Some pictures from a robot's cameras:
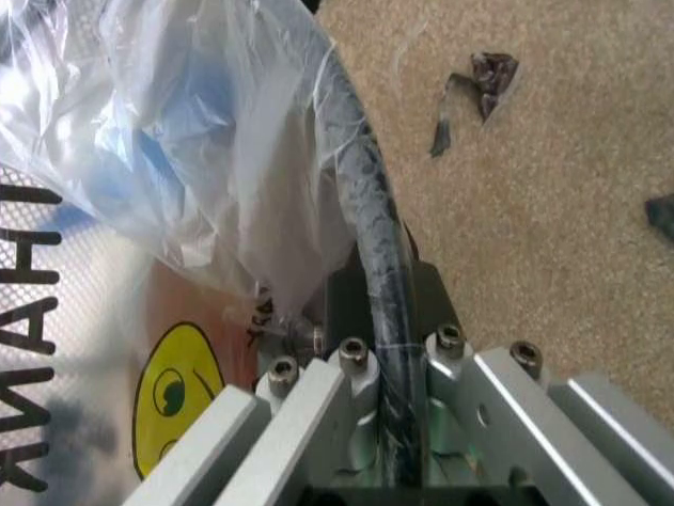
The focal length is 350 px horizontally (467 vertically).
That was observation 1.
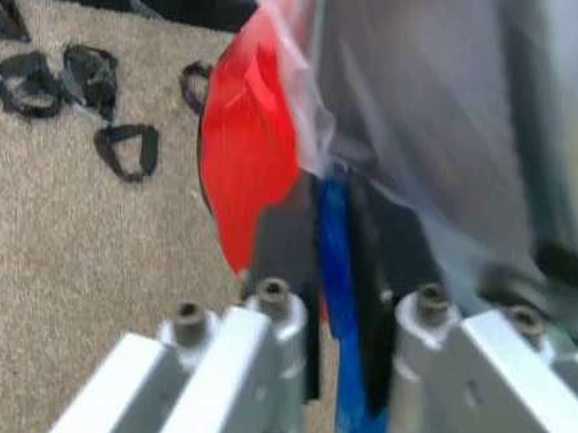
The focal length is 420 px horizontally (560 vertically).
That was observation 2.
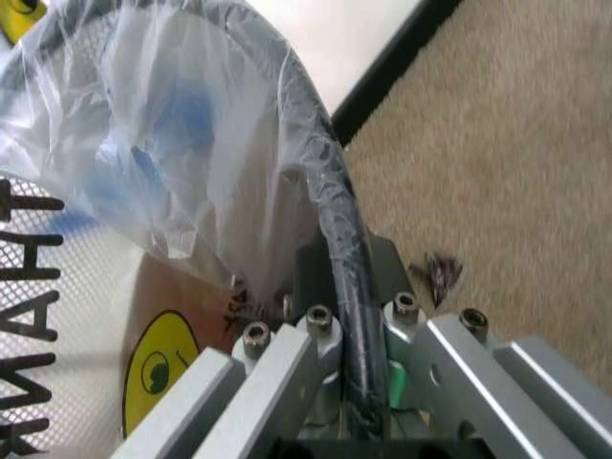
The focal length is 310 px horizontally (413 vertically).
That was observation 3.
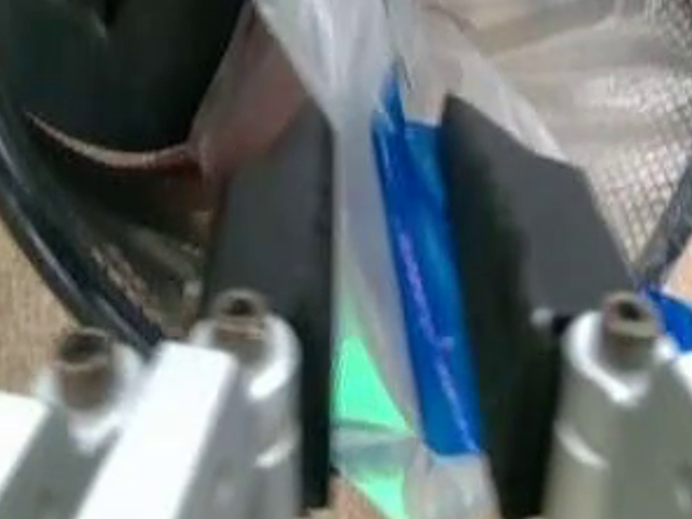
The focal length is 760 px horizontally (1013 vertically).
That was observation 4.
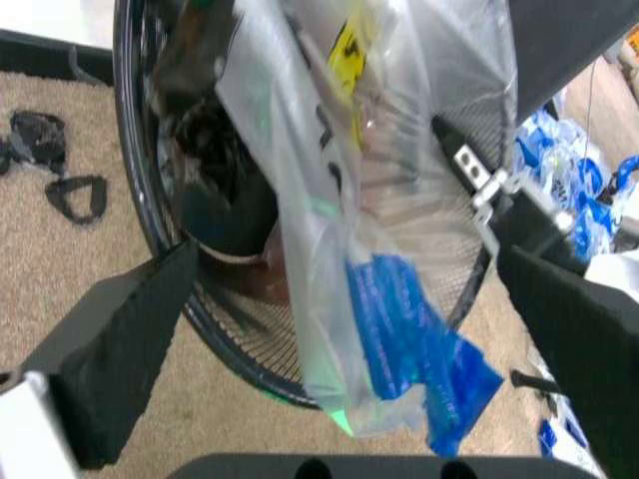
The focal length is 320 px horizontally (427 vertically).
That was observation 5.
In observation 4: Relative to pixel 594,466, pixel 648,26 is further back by fourteen centimetres.
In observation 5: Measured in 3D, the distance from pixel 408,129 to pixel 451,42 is five centimetres.
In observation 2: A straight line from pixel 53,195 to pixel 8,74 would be eleven centimetres long.
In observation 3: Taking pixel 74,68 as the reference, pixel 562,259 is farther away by fifteen centimetres.
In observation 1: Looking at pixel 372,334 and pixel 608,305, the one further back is pixel 608,305.
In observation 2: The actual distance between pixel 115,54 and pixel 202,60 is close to ten centimetres.
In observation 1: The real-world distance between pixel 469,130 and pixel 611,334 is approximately seventeen centimetres.
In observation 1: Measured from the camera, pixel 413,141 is thirty-five centimetres away.
